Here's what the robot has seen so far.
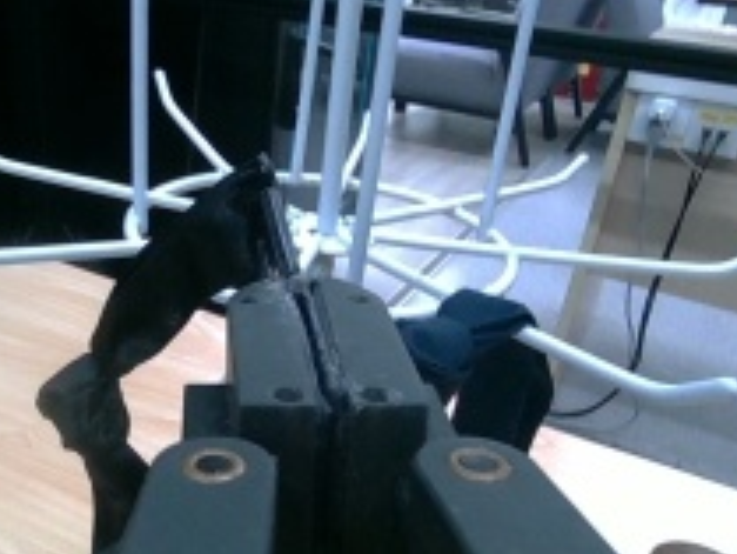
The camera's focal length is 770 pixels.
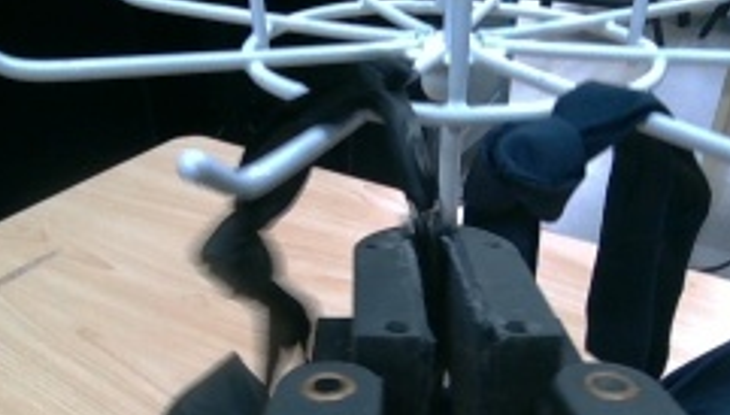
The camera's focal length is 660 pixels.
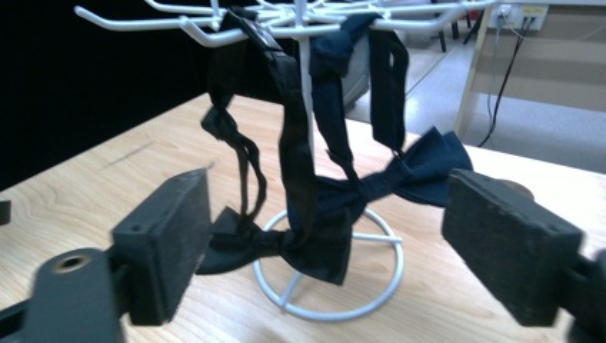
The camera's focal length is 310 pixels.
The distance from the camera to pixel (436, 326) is 0.23m.
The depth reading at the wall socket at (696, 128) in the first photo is 1.37m.
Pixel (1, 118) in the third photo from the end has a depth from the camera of 1.36m.
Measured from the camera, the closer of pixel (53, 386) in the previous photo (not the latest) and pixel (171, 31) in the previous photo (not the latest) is pixel (53, 386) in the previous photo (not the latest).
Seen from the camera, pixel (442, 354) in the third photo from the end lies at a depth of 0.14m.
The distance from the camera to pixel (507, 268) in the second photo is 0.09m.
